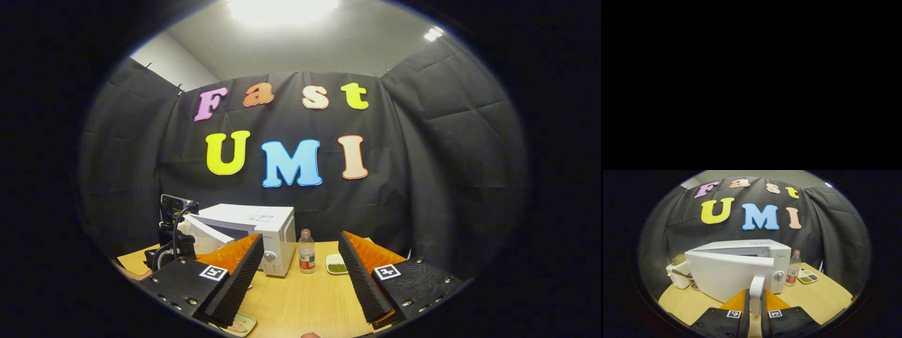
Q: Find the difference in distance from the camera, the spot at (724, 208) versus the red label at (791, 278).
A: 22.9cm
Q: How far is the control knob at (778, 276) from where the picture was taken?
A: 28.3cm
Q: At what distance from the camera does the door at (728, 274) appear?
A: 16.3cm
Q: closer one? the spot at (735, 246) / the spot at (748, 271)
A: the spot at (748, 271)
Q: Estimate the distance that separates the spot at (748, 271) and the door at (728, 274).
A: 5.2cm
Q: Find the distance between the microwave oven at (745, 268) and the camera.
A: 14.5cm
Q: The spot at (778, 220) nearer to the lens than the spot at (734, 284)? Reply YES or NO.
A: NO
